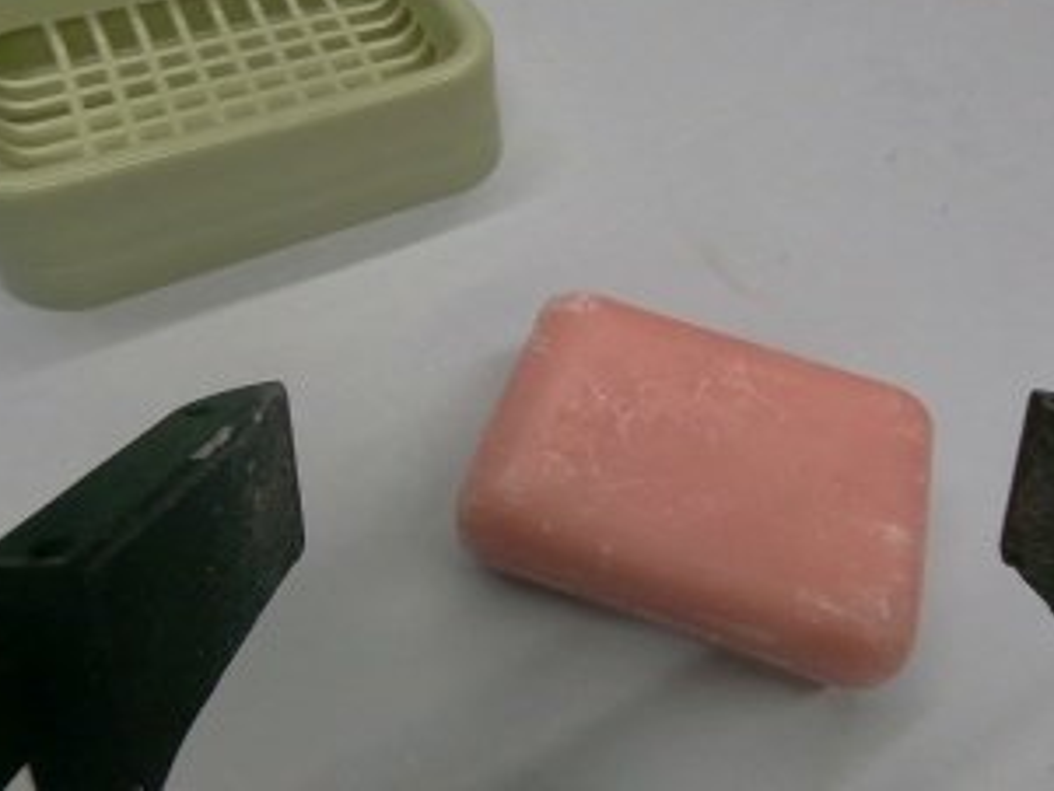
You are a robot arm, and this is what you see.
- With pixel x increasing to the right, is the soap dish at <183, 106>'s x-coordinate minus the image centre's x positive or negative?
- negative
- Viewed in portrait after an anticlockwise quarter-turn, does the pink soap bar lie toward the top or bottom?
- top
- Should a rope on the pink soap bar be pulled rightwards to centre it in the frame?
- no
